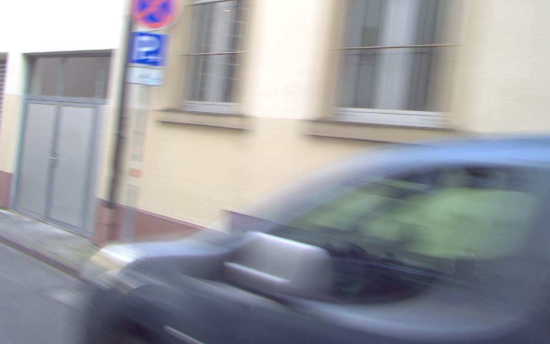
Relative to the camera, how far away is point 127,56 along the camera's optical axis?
5625 mm

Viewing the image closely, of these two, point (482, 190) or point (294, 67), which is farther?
point (294, 67)

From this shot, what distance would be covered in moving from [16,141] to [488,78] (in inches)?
317

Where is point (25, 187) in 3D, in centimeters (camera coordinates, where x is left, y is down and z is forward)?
(457, 27, 775)

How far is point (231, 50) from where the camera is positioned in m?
4.90

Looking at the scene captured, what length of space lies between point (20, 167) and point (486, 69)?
8.00 m

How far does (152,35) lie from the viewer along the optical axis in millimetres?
5245

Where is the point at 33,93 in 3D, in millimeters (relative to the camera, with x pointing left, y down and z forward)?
(4625, -1446, 8074)

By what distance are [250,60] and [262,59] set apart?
148mm

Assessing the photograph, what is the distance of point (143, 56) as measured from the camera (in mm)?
5233

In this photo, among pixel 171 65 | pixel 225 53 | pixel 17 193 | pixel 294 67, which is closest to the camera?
pixel 294 67

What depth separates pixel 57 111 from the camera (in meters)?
7.24

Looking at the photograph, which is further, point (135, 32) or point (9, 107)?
point (9, 107)

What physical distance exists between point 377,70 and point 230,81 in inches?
75.1

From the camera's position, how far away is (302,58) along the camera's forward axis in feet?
14.0

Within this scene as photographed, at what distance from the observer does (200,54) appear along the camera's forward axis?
5.25m

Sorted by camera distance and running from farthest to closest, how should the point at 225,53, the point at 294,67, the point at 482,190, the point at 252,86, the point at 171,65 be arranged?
the point at 171,65 → the point at 225,53 → the point at 252,86 → the point at 294,67 → the point at 482,190

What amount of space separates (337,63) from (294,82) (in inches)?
19.5

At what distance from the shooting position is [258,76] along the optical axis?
4.60 metres

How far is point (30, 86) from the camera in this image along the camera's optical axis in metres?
8.02

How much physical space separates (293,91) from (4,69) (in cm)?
773

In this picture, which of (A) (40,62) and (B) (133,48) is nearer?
(B) (133,48)

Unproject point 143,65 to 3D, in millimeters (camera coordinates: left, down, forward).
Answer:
(1659, -1299, 5242)
